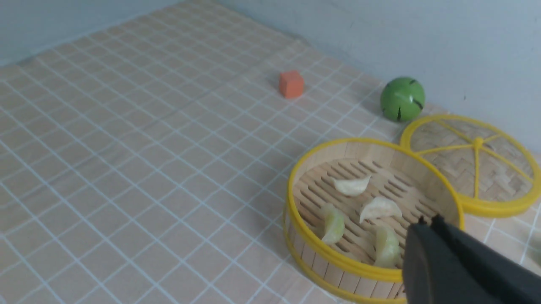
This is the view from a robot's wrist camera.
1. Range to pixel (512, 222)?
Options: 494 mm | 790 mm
494 mm
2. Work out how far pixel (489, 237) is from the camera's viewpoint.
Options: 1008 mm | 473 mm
473 mm
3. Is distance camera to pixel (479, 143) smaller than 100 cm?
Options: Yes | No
Yes
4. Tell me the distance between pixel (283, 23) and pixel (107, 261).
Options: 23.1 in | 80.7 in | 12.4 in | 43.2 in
23.1 in
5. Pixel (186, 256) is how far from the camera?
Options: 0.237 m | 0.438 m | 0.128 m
0.438 m
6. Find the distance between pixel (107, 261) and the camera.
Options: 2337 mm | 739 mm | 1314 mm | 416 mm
416 mm
